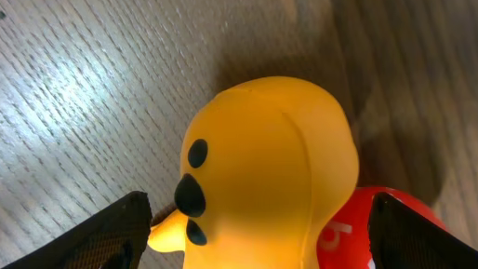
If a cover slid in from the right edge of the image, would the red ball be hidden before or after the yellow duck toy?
Before.
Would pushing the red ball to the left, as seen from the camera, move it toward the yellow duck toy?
Yes.
